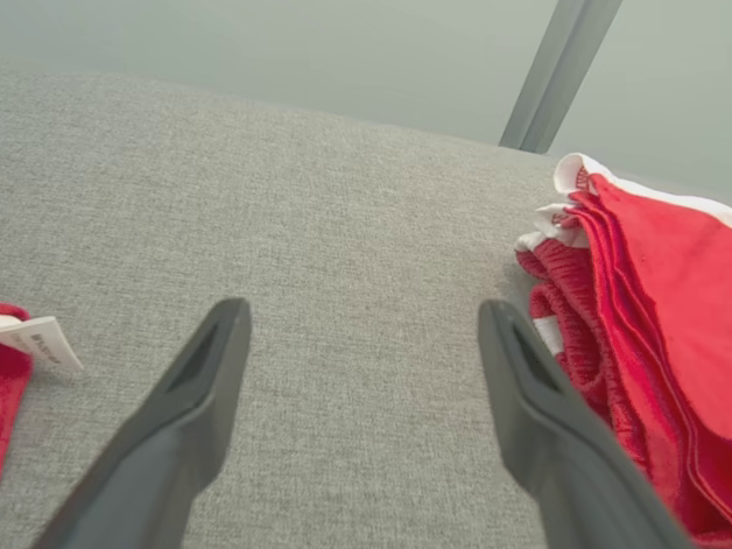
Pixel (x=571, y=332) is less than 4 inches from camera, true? No
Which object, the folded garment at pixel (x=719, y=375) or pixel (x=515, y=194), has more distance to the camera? Pixel (x=515, y=194)
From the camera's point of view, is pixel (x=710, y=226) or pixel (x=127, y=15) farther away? Pixel (x=127, y=15)
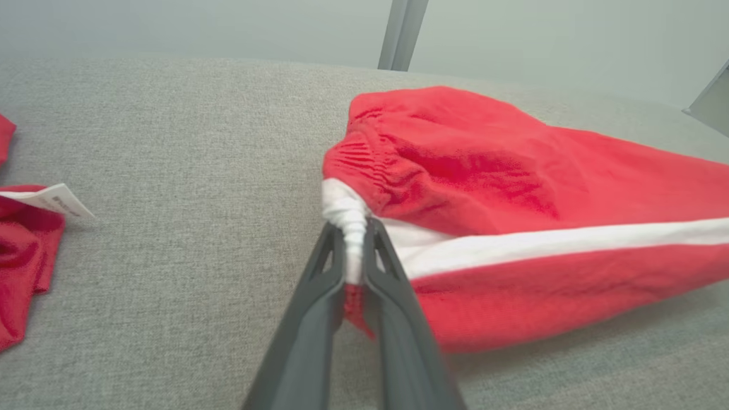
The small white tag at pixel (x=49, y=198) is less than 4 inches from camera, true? No
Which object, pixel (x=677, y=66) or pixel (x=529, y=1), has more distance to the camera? Pixel (x=677, y=66)
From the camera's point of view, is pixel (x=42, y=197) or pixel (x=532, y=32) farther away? Pixel (x=532, y=32)
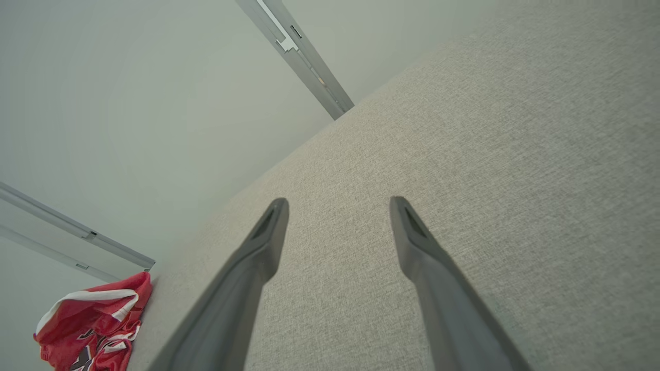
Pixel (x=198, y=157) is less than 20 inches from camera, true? No
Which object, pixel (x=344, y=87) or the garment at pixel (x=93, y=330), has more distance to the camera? Pixel (x=344, y=87)
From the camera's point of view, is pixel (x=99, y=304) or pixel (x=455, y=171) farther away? Pixel (x=99, y=304)
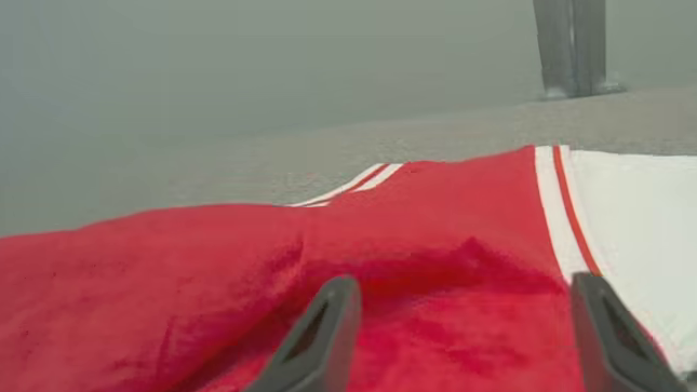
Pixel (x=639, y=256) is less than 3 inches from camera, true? No
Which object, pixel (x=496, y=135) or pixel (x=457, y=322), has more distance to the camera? Pixel (x=496, y=135)
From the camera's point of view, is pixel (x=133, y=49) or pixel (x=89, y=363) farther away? Pixel (x=133, y=49)
